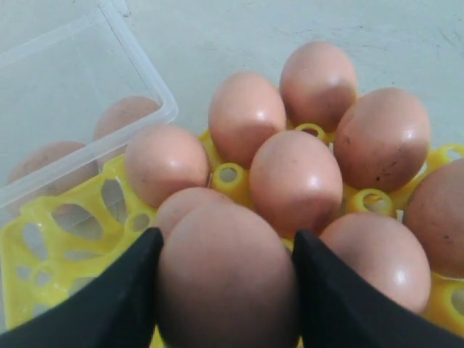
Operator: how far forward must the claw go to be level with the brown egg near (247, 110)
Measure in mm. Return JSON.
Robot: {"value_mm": 72}
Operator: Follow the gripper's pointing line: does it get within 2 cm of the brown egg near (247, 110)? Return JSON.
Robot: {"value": false}
